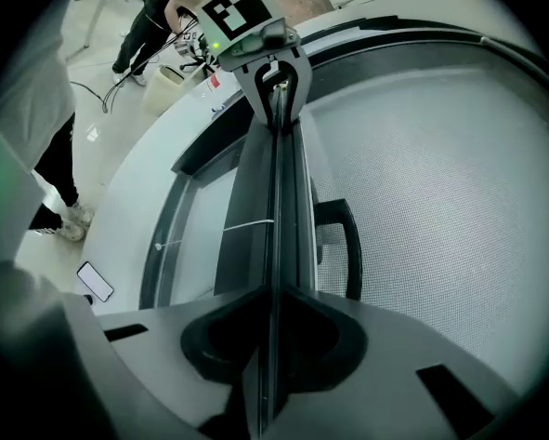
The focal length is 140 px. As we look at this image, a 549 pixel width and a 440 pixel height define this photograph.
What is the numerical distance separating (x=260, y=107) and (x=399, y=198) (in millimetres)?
230

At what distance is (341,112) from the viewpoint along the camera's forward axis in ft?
0.860

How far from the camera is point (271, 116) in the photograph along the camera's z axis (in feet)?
0.603

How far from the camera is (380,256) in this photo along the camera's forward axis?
0.464 feet

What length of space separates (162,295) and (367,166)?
2.792ft

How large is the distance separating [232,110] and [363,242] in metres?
0.515

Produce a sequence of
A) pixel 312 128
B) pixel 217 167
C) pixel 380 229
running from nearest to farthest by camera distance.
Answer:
pixel 380 229 → pixel 312 128 → pixel 217 167

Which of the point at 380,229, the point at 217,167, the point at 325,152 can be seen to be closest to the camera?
the point at 380,229

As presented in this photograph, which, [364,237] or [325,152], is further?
[325,152]

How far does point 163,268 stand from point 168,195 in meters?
0.364

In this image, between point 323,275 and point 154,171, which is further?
point 154,171

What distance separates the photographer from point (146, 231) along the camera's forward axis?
567 millimetres

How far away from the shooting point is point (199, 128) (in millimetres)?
720

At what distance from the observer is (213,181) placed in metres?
0.546

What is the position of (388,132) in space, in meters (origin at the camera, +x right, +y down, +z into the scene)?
(0.202, -0.153, 0.181)

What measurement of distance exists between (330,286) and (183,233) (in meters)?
0.641

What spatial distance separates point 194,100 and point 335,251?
1.115 m

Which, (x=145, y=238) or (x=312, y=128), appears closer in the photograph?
(x=312, y=128)

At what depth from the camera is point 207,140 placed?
0.485 meters

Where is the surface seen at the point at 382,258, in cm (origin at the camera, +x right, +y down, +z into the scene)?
(12.7, 4.6, 14.0)

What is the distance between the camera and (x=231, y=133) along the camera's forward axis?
1.506 ft

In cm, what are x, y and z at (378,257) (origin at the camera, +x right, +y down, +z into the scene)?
(12.3, 4.5, 14.2)

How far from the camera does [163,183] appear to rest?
0.616 metres
